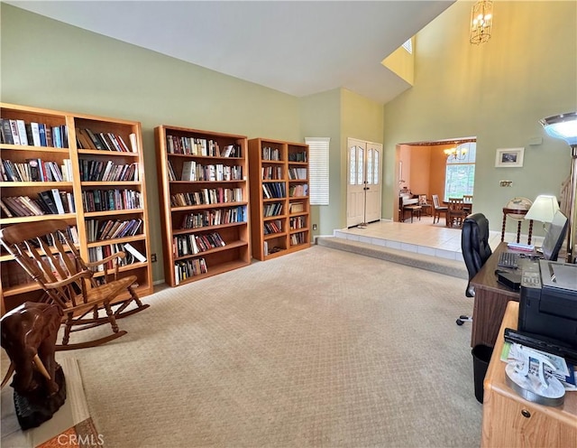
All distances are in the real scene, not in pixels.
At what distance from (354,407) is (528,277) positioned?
46.2 inches

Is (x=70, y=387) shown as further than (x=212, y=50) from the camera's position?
No

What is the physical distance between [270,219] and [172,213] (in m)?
1.64

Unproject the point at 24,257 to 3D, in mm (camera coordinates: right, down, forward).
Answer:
(-1985, 255, 2027)

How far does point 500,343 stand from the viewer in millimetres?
1120

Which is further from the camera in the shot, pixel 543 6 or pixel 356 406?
pixel 543 6

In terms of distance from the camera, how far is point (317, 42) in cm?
362

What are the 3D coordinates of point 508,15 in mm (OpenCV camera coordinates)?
(3933, -3723, 4824)

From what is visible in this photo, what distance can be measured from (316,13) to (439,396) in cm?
374

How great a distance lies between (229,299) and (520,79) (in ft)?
20.1

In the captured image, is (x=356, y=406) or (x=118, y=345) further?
(x=118, y=345)

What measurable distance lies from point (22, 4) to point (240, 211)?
3.08m

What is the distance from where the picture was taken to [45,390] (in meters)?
1.39

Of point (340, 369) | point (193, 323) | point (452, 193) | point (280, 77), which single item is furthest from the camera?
point (452, 193)

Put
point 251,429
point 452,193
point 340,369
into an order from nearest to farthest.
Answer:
1. point 251,429
2. point 340,369
3. point 452,193

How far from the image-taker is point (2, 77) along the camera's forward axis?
2504 mm

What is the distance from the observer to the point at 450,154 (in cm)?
923

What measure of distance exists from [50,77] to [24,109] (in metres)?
0.62

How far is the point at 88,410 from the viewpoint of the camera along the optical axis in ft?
5.33

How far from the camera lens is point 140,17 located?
2820 millimetres

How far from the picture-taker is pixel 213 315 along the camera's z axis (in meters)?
2.76

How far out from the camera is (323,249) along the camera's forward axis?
5250mm

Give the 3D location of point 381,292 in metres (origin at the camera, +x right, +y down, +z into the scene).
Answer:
(1.13, 0.83, 3.27)
